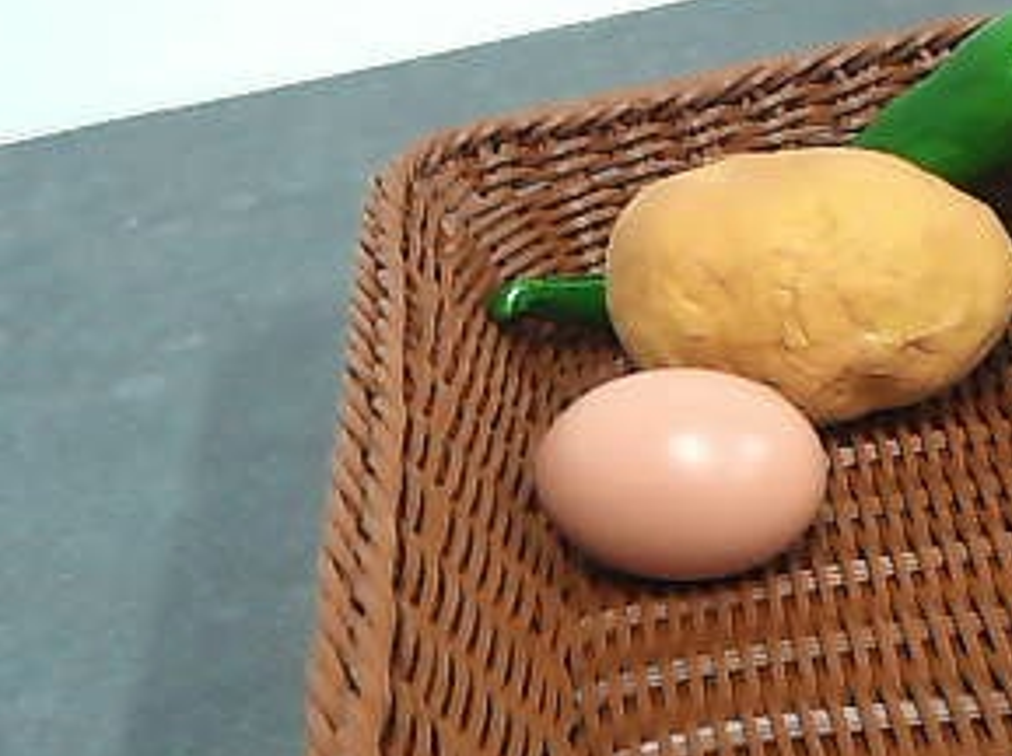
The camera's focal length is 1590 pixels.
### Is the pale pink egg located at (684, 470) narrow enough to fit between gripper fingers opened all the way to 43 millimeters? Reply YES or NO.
NO

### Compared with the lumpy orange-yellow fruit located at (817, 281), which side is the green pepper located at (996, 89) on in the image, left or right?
right

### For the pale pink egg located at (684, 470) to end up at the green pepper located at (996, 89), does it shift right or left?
right

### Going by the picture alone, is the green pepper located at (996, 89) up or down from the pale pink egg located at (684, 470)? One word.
up

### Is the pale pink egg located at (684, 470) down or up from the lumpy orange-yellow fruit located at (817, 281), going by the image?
down

